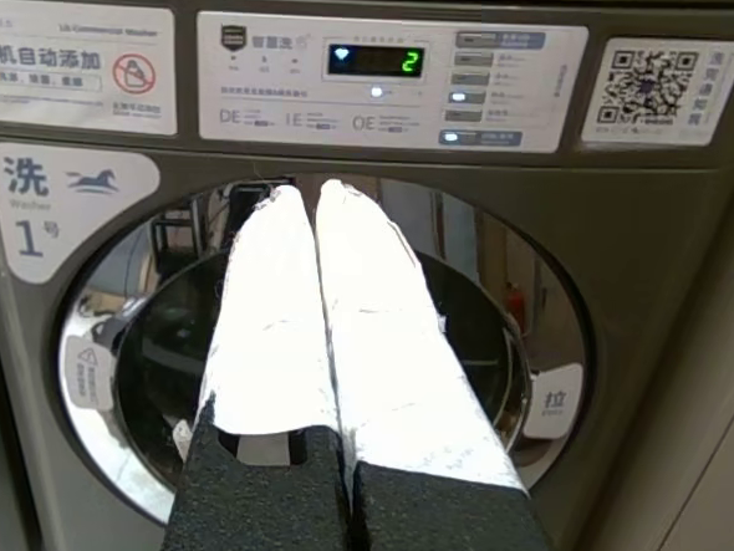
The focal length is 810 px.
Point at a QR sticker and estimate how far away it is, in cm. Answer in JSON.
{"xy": [666, 82], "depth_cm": 60.6}
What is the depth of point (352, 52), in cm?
59.6
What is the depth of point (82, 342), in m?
0.810
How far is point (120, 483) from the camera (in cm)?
92.8
